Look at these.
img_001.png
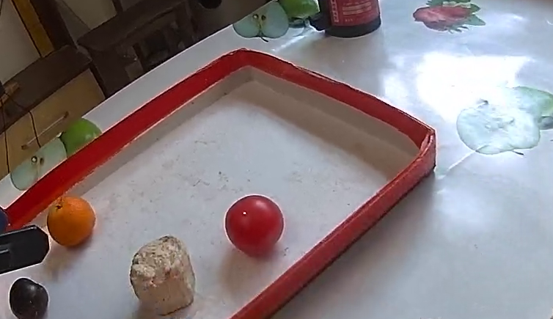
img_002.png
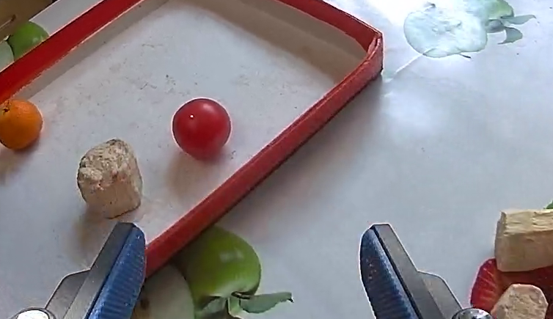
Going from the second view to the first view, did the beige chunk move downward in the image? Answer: yes
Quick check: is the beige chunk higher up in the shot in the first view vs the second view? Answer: no
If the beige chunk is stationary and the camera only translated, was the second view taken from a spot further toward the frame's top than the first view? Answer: no
